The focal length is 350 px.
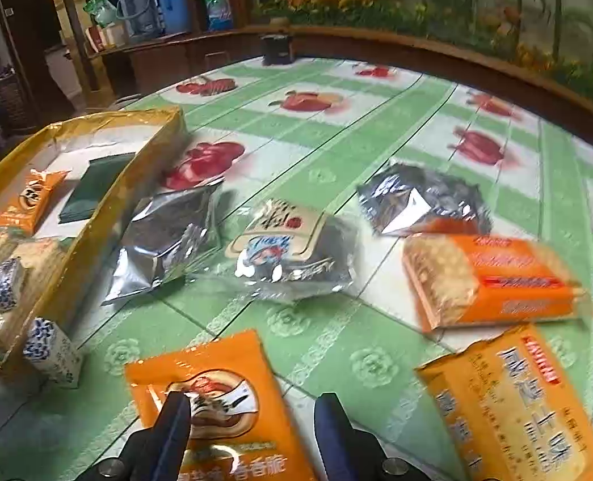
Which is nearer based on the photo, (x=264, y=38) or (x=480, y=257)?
(x=480, y=257)

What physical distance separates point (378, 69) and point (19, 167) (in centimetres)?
54.7

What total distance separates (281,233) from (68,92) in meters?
4.116

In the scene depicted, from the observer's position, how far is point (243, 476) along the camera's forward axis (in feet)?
0.359

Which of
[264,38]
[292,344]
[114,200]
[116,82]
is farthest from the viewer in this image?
[116,82]

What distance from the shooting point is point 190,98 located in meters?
0.452

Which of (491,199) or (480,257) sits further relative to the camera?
(491,199)

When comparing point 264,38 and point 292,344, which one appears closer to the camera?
point 292,344

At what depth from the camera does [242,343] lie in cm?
15.7

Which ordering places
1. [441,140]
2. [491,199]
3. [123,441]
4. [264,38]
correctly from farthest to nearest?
[264,38], [441,140], [491,199], [123,441]

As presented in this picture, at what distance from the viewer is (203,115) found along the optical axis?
0.394m

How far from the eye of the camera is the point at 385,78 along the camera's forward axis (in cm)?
50.3

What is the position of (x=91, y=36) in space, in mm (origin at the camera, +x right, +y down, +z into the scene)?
(-1092, -1267, 1520)

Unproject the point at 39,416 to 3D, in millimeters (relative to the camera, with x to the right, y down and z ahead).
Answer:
(-130, 84, 125)

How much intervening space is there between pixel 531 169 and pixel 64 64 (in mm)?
4205

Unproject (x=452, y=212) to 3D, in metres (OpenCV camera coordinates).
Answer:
(0.097, -0.021, 0.204)

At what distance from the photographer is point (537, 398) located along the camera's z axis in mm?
115

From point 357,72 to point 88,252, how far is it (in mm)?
502

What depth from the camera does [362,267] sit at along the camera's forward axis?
0.196 meters

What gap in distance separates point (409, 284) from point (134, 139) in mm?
314

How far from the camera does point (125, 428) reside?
0.125 m

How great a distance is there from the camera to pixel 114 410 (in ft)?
0.432

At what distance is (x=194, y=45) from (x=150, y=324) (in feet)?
4.906
